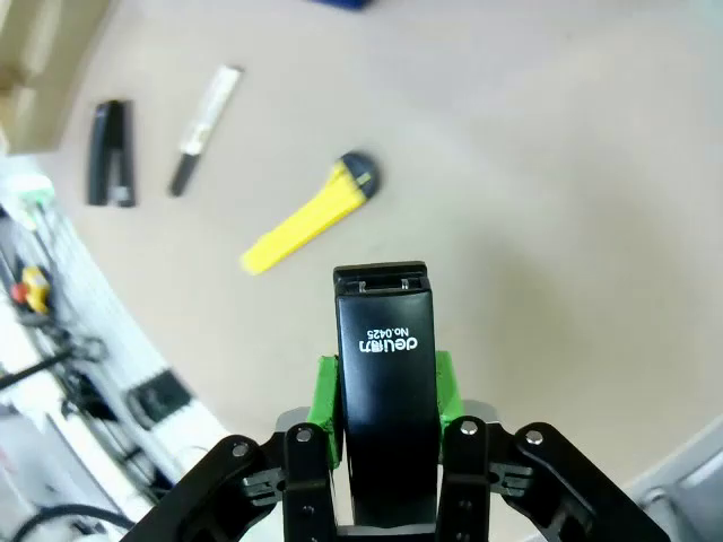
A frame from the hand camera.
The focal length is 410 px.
Compute the depth of point [202, 477] in camera coordinates. Measure in cm. Answer: ~9 centimetres
Is point [183, 369] more remote from the camera than point [216, 34]? (yes/no) Answer: Yes
Give me the depth of point [225, 328]. Measure in cm. Answer: ~39 centimetres
How far off is point [329, 67] from whoever took this picture (cm)? Answer: ~28 centimetres
Let me know the depth of point [194, 119]. Measure in cm. Answer: ~34 centimetres
Estimate, in the real 3D scene, the distance from point [329, 67] to point [202, 477]. Measure in cm. Answer: ~28 centimetres
Tell me how far into the scene point [190, 81] sits, measured from the camera. Measure in cm. Answer: ~33 centimetres
Between point [194, 119] and point [183, 369], what's the distance (cm)? Answer: ~27 centimetres
